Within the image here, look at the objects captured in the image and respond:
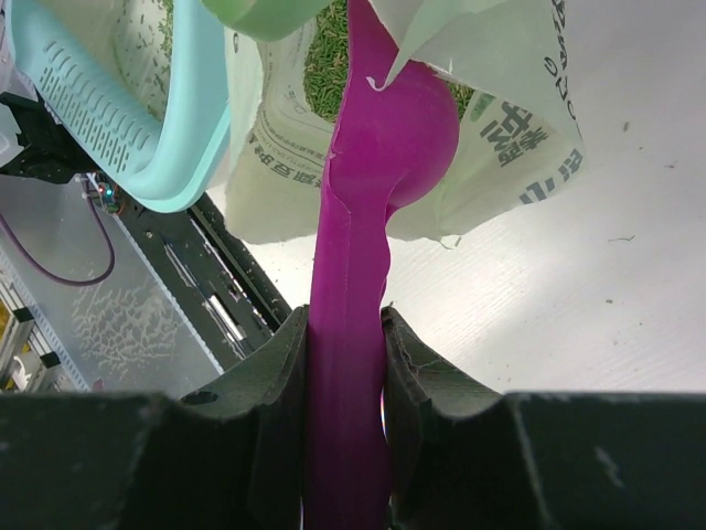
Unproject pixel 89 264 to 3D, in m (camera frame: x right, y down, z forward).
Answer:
(-0.427, -0.003, 0.694)

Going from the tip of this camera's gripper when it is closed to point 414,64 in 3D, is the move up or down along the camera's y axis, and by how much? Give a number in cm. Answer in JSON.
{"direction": "up", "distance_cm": 8.4}

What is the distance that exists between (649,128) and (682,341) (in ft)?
0.523

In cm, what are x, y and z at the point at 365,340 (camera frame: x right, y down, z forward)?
(0.4, 2.0, 11.7)

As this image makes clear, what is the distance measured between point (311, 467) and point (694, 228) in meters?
0.328

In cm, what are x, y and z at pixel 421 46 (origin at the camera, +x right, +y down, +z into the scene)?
(2.3, -7.2, 13.9)

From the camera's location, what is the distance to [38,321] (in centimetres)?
83.5

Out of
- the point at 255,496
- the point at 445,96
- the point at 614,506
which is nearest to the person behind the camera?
the point at 614,506

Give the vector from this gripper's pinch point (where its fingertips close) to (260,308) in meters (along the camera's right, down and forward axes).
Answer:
(-0.112, 0.035, 0.383)

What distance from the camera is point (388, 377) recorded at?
0.350 feet

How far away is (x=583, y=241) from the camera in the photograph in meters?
0.337

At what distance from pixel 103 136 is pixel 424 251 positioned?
347 mm

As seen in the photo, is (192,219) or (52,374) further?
(52,374)

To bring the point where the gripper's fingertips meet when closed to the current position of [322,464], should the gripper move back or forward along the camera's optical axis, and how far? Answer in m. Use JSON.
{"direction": "back", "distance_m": 0.046}

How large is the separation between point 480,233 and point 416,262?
6.7cm

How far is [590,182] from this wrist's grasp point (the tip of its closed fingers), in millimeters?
266

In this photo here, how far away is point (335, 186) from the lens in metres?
0.136

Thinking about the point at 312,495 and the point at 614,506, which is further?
the point at 312,495

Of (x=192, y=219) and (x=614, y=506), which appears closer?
(x=614, y=506)

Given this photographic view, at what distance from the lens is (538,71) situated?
0.144 metres

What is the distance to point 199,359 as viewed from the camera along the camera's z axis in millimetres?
608

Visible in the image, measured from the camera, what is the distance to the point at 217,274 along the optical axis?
1.811ft

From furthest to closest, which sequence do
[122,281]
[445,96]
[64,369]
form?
[64,369]
[122,281]
[445,96]

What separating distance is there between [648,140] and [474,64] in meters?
0.238

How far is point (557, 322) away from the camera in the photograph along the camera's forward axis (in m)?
0.361

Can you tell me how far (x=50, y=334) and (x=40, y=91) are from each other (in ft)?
1.745

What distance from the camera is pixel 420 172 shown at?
14.4cm
